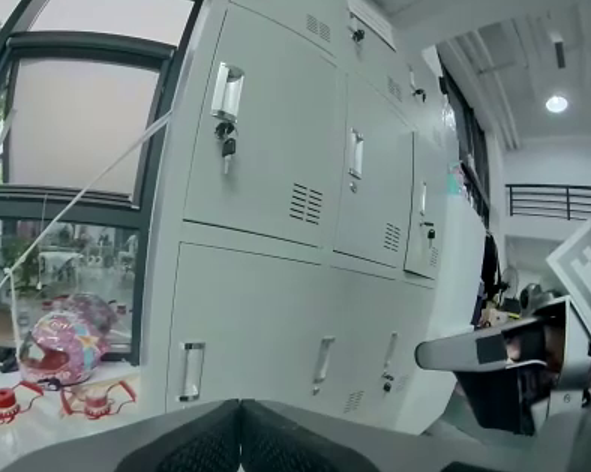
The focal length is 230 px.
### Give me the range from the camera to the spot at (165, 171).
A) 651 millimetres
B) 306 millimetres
B

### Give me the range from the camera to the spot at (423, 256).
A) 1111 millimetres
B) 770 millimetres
B

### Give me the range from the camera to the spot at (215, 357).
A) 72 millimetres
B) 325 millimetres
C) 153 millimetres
B

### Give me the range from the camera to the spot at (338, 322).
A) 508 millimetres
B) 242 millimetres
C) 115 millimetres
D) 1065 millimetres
A

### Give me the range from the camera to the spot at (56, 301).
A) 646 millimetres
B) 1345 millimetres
A

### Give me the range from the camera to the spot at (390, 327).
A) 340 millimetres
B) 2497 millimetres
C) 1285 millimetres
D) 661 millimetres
D

